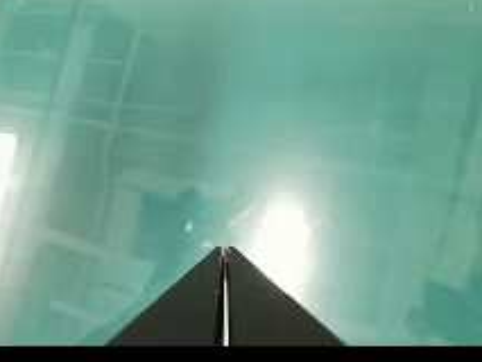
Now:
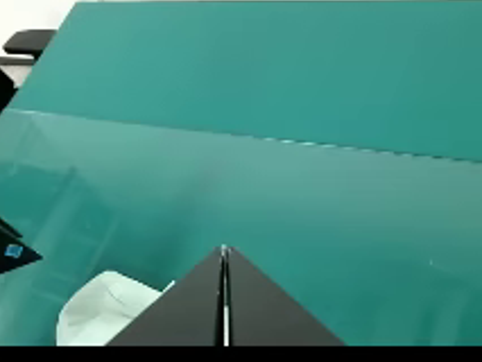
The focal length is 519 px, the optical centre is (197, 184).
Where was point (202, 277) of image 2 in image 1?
on the gripper
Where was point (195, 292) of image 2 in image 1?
on the gripper
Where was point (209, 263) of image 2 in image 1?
on the gripper
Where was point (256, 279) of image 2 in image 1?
on the gripper
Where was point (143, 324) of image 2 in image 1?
on the gripper
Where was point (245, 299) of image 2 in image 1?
on the gripper
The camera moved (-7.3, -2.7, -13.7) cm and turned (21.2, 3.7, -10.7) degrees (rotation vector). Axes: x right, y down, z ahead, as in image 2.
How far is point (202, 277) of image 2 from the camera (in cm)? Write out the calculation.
In image 1: it moves with the camera, so can't triangulate
Depth by eye ≈ 14.0 cm
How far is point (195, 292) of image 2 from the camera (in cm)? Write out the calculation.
In image 1: it moves with the camera, so can't triangulate
Depth by eye ≈ 12.9 cm
